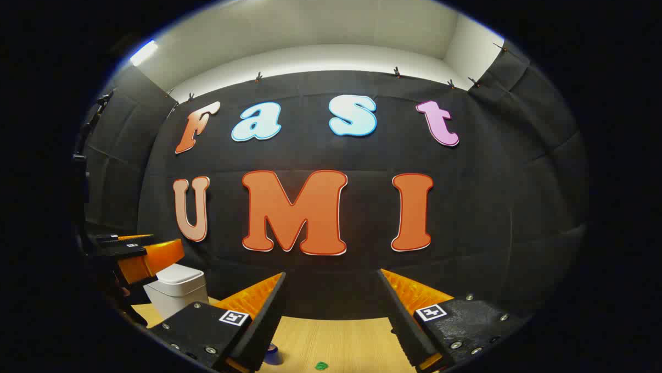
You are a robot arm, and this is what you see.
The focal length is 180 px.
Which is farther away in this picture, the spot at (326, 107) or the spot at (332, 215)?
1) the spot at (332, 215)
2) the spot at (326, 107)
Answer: 2) the spot at (326, 107)
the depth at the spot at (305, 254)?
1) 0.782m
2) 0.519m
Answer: 2) 0.519m
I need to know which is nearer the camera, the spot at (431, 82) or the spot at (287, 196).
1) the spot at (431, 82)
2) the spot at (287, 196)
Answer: 2) the spot at (287, 196)
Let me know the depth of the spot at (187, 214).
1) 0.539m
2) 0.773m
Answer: 1) 0.539m
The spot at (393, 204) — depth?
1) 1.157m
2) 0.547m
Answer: 2) 0.547m
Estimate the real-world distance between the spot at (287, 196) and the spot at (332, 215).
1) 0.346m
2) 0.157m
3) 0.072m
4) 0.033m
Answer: 2) 0.157m
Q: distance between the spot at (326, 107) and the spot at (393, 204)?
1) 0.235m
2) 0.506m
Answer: 2) 0.506m
